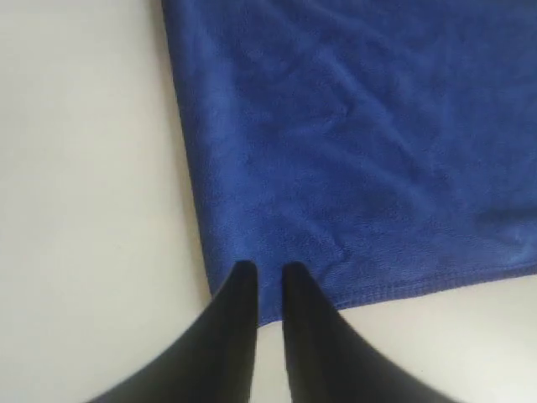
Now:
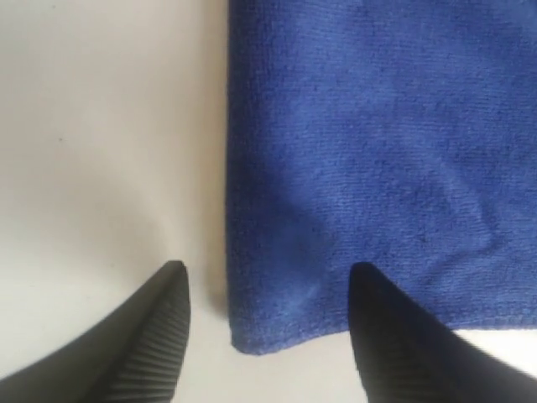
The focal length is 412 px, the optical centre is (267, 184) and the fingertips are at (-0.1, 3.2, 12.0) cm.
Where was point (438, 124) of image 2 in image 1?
[299, 202]
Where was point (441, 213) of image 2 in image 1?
[313, 244]
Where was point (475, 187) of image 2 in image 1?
[327, 228]
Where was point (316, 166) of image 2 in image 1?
[244, 233]
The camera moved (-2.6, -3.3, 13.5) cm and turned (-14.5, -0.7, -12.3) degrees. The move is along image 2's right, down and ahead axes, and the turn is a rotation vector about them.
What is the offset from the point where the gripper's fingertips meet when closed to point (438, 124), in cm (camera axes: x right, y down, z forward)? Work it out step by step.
In image 1: (299, 202)
Lens distortion: small
With the camera's turn undone = (299, 202) rotated by (14.5, 0.7, 12.3) degrees = (311, 104)
Parallax in x = 311 - 438 = -127 px
Pixels from centre = 311 - 267 = 44 px
Depth = (focal length * move right - pixels from centre * move ahead) / parallax = (412 * (-2.6) - 44 * 13.5) / (-127) = (-1071.2 - 594) / (-127) = -1665.2 / (-127) = 13.1 cm
Right of the camera = (x - centre x) * depth / focal length = (438 - 267) * 13.1 / 412 = 5.4 cm
Down from the camera = (y - centre y) * depth / focal length = (124 - 184) * 13.1 / 412 = -1.9 cm
Offset = (right, down, depth) - fingertips = (5.4, -1.9, 13.1) - (-0.1, 3.2, 12.0) = (5.5, -5.1, 1.1) cm
Between the fingers? no
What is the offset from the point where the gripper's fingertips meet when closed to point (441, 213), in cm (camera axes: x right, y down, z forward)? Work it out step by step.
In image 1: (313, 244)
Lens distortion: small
With the camera's turn undone = (313, 244) rotated by (14.5, 0.7, 12.3) degrees = (315, 149)
Parallax in x = 315 - 441 = -126 px
Pixels from centre = 315 - 267 = 48 px
Depth = (focal length * move right - pixels from centre * move ahead) / parallax = (412 * (-2.6) - 48 * 13.5) / (-126) = (-1071.2 - 648) / (-126) = -1719.2 / (-126) = 13.6 cm
Right of the camera = (x - centre x) * depth / focal length = (441 - 267) * 13.6 / 412 = 5.7 cm
Down from the camera = (y - centre y) * depth / focal length = (213 - 184) * 13.6 / 412 = 1.0 cm
Offset = (right, down, depth) - fingertips = (5.7, 1.0, 13.6) - (-0.1, 3.2, 12.0) = (5.8, -2.2, 1.6) cm
Between the fingers? no
